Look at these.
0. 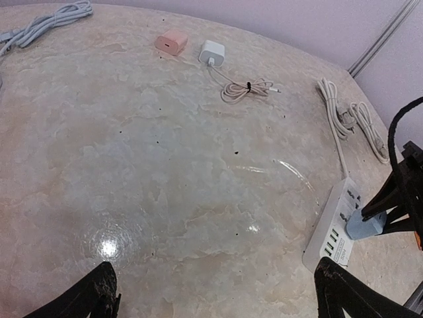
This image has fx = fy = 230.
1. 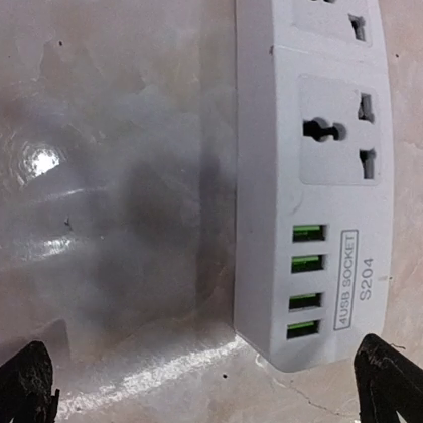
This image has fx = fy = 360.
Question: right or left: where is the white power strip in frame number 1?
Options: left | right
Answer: right

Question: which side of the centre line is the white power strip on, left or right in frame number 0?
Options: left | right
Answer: right

